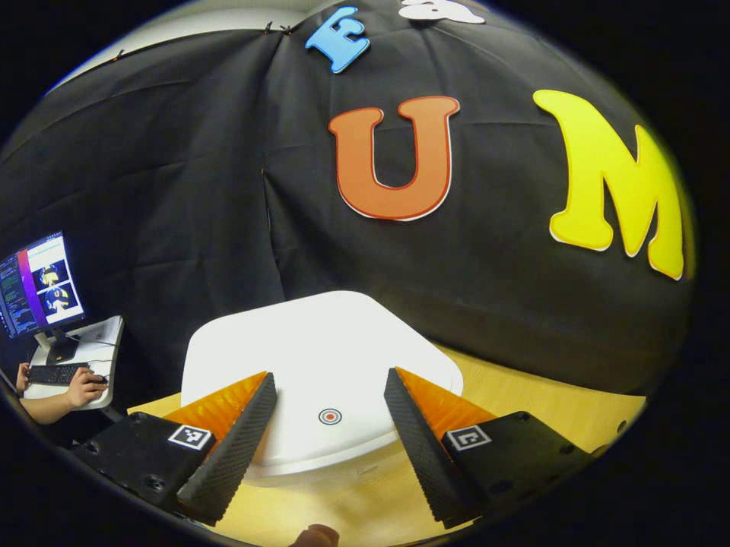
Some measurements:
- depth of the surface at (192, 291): 26.2 in
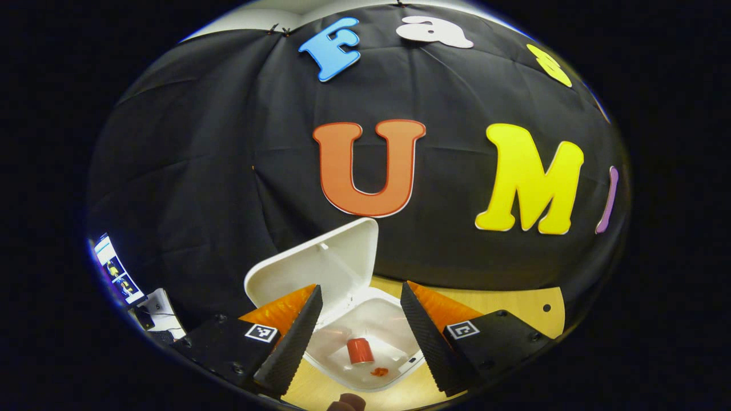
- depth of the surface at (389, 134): 15.7 in
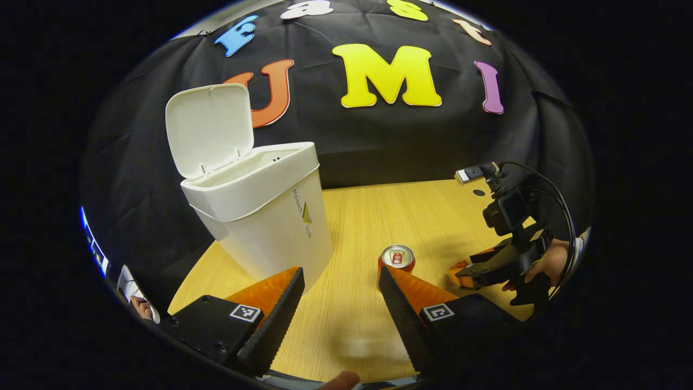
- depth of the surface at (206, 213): 6.9 in
